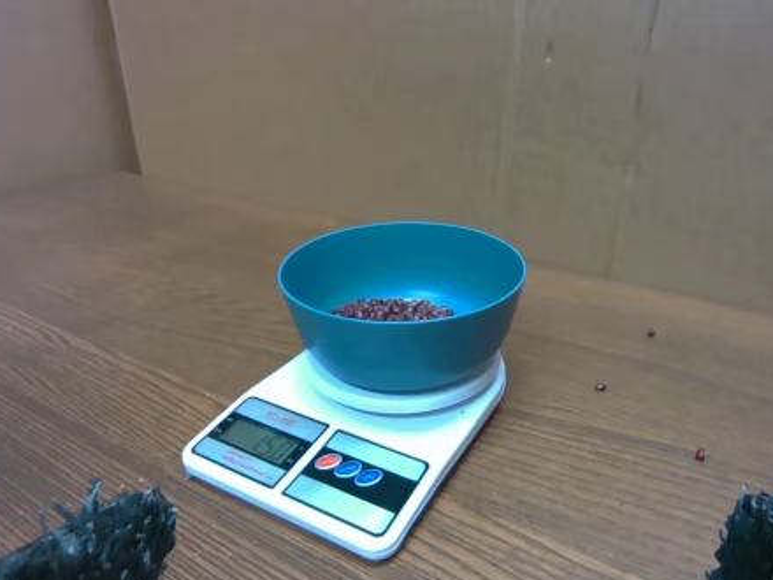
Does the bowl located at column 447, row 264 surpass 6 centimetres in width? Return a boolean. true
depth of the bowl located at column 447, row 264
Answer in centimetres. 46.7 centimetres
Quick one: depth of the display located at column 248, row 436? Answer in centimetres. 36.3 centimetres
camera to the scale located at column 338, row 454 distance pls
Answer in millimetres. 347 millimetres
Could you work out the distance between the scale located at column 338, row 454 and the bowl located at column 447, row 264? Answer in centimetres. 18.5 centimetres
